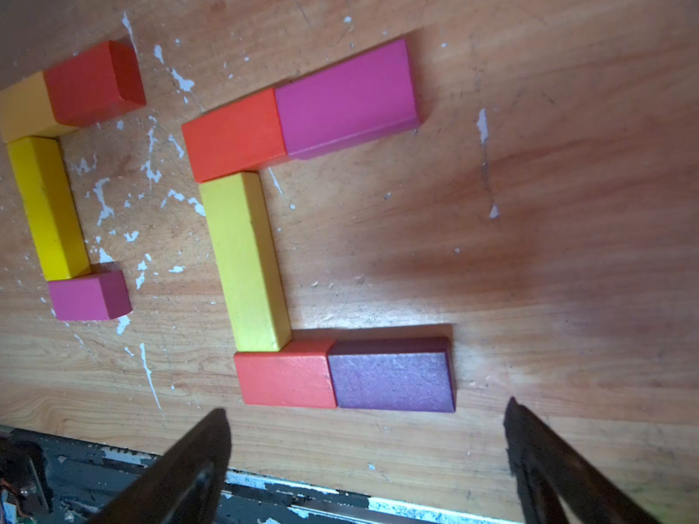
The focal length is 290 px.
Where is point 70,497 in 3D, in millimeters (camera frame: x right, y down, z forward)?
(-278, 220, 318)

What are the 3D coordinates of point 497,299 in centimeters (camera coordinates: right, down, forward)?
(6.7, 1.6, 12.8)

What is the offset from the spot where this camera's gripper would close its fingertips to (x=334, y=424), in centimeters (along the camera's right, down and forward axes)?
(-1.5, 4.1, 8.1)

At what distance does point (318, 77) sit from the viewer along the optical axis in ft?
0.41

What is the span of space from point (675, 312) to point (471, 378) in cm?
8.2

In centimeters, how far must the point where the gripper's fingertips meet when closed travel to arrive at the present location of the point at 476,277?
7.4

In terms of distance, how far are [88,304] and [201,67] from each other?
0.554ft

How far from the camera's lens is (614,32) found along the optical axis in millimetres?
96

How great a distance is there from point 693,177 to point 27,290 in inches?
17.27

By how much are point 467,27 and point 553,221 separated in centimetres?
8.1

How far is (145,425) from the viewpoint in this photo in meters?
0.25

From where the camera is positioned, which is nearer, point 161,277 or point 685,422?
point 685,422

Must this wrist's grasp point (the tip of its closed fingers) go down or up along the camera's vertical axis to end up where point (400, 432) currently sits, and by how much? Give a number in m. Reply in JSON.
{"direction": "down", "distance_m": 0.038}

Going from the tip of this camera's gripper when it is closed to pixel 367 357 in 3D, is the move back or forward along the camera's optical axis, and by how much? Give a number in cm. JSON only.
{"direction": "forward", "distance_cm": 4.7}

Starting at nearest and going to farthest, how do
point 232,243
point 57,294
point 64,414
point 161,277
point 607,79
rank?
point 607,79 → point 232,243 → point 161,277 → point 57,294 → point 64,414

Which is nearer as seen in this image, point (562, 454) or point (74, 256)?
point (562, 454)

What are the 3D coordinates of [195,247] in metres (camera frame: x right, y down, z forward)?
(-0.096, -0.009, 0.190)

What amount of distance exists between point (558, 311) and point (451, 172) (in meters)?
0.07

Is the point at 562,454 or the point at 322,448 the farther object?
the point at 322,448

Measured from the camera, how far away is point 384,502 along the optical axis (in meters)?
0.18

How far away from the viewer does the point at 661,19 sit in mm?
91

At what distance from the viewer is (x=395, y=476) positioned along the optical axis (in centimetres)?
16.7

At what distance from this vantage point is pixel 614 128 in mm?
101

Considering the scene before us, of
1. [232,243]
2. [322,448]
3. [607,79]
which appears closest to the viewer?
[607,79]

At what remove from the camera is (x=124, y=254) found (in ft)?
0.71

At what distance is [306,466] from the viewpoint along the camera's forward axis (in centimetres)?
19.1
